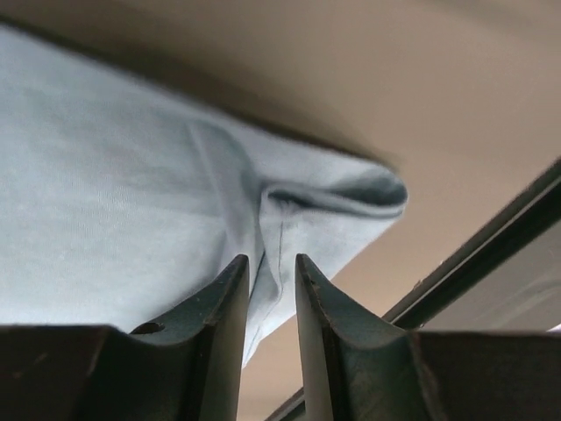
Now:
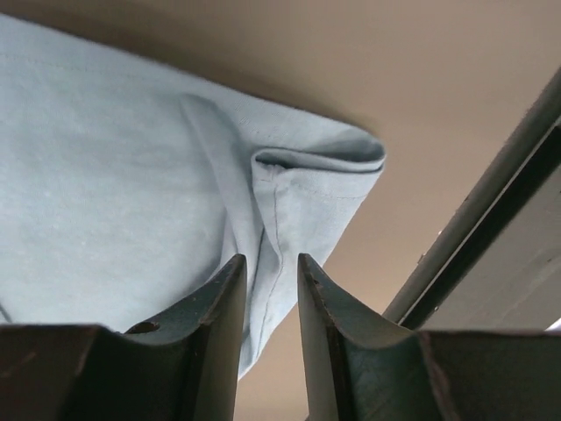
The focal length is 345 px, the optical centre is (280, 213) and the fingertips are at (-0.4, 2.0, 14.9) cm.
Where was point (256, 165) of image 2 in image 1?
[267, 200]
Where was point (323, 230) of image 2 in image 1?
[327, 261]
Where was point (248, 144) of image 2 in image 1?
[261, 176]
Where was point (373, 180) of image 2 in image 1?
[390, 223]
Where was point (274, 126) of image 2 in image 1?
[293, 162]
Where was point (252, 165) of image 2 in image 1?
[263, 198]
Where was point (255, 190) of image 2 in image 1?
[261, 221]
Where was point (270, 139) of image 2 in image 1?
[286, 175]
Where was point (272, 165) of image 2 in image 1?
[285, 202]
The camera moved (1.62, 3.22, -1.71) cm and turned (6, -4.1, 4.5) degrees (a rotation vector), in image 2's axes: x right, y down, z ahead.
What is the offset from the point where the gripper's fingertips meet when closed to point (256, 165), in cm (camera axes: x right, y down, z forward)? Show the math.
In image 1: (267, 200)
Lens distortion: small
With the camera's turn undone = (267, 200) rotated by (-6, 4.1, -4.5) degrees = (292, 236)
Parallax in y = 236 − 165 = 71 px
Pixels from centre = 236 − 213 = 23 px
Depth = (focal length × move down − pixels from centre × move ahead) ÷ parallax = (345 × 3.22 − 23 × (-1.71)) ÷ 71 = (1110.9 − (-39.33)) ÷ 71 = 1150.23 ÷ 71 = 16.2 cm
Right of the camera = (x − centre x) × depth ÷ focal length = (256 − 280) × 16.2 ÷ 345 = -1.1 cm
Down from the camera = (y − centre y) × depth ÷ focal length = (165 − 213) × 16.2 ÷ 345 = -2.3 cm
From the fingertips = (right, down, depth) − fingertips = (-1.1, -2.3, 16.2) − (-0.4, 2.0, 14.9) = (-0.7, -4.3, 1.3) cm
Would closing now pinch that exact spot? no
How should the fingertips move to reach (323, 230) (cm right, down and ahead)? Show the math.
In image 1: (327, 261)
Lens distortion: small
With the camera's turn undone = (327, 261) rotated by (-6, 4.1, -4.5) degrees = (359, 294)
Parallax in y = 294 − 230 = 64 px
Pixels from centre = 294 − 213 = 81 px
Depth = (focal length × move down − pixels from centre × move ahead) ÷ parallax = (345 × 3.22 − 81 × (-1.71)) ÷ 64 = (1110.9 − (-138.51)) ÷ 64 = 1249.41 ÷ 64 = 19.5 cm
Right of the camera = (x − centre x) × depth ÷ focal length = (323 − 280) × 19.5 ÷ 345 = 2.4 cm
Down from the camera = (y − centre y) × depth ÷ focal length = (230 − 213) × 19.5 ÷ 345 = 1.0 cm
From the fingertips = (right, down, depth) − fingertips = (2.4, 1.0, 19.5) − (-0.4, 2.0, 14.9) = (2.8, -1.0, 4.6) cm
Would closing now pinch that exact spot? no
